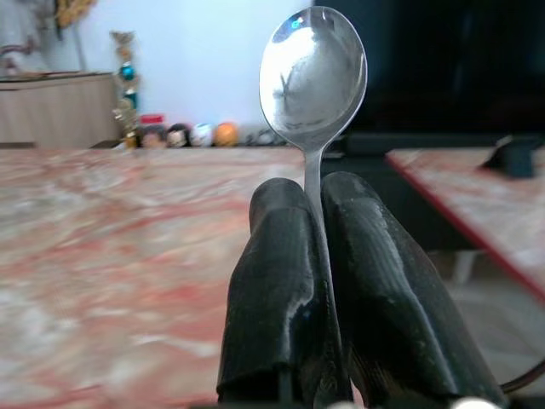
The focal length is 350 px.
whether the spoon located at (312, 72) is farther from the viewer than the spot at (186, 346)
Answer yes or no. No.
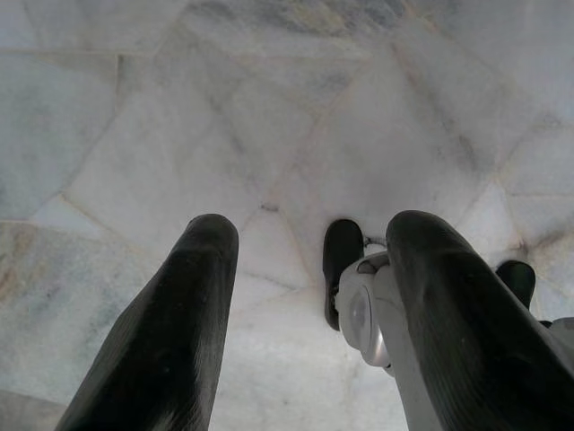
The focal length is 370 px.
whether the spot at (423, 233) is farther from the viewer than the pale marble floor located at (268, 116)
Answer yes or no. No.
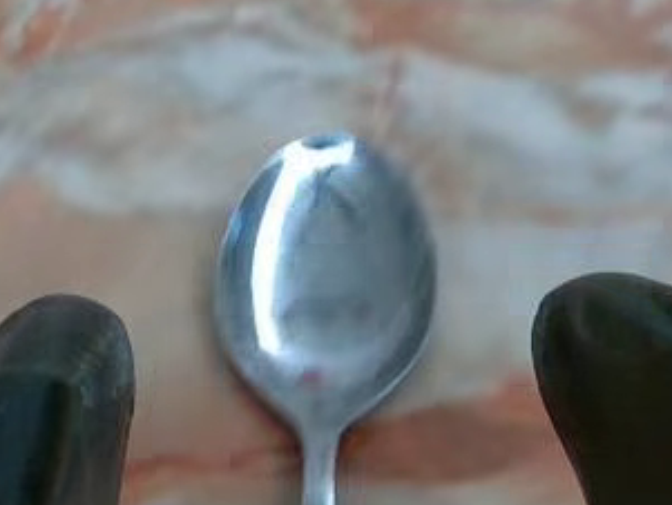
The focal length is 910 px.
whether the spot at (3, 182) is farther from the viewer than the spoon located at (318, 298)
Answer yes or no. Yes.
